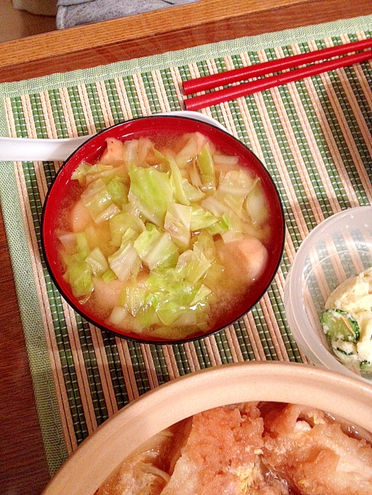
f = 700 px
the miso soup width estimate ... 11.0 centimetres
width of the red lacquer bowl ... 11.5 centimetres
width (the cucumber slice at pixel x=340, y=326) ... 2.2 centimetres
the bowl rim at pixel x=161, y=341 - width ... 11.4 centimetres
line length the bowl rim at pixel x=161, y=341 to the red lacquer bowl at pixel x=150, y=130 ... 11.2 centimetres
